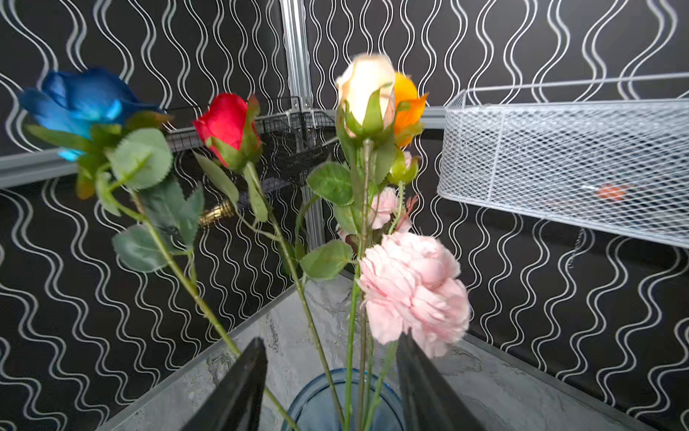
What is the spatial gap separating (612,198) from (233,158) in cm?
35.0

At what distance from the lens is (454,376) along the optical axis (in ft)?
1.46

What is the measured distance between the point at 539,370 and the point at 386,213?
0.46 meters

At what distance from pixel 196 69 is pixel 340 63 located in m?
0.28

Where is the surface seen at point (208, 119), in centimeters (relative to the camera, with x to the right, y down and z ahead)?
(-11.4, -7.5, 19.8)

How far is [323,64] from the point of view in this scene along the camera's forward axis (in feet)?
1.78

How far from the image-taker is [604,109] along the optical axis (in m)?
0.24

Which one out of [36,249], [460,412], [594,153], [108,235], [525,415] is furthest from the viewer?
[525,415]

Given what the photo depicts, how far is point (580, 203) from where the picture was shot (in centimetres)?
26.2

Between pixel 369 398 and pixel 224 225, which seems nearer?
pixel 369 398

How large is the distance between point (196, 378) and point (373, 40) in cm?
67.5

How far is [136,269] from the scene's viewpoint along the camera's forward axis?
0.16 metres

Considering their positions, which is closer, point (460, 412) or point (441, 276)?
point (460, 412)

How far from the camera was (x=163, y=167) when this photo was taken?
15.6 centimetres

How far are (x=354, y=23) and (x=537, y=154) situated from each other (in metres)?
0.40

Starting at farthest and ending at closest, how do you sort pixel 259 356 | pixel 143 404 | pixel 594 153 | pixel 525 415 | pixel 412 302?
pixel 143 404 > pixel 525 415 > pixel 594 153 > pixel 412 302 > pixel 259 356

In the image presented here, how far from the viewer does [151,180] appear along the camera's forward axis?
0.512ft

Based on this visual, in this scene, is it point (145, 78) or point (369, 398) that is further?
point (145, 78)

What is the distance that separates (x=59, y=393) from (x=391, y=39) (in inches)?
30.46

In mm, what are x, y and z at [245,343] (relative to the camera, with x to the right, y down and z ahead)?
(-208, 248, 513)

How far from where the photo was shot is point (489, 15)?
0.36 meters

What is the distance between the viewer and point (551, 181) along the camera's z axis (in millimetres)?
270

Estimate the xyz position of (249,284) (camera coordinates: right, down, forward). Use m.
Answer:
(-0.238, 0.160, 0.611)
